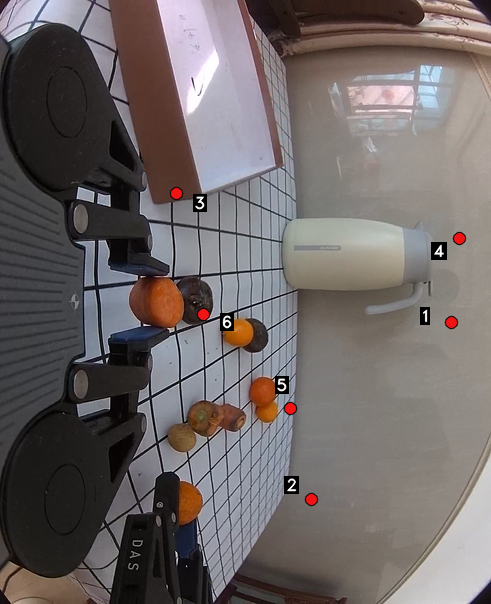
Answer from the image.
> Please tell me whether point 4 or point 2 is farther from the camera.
It's point 2.
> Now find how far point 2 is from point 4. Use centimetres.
roughly 78.5 cm
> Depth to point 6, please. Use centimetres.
24.4 cm.
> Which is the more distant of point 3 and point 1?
Point 1.
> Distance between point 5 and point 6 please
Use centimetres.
roughly 45.4 cm
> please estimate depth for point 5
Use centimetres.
Somewhere near 60.0 cm.
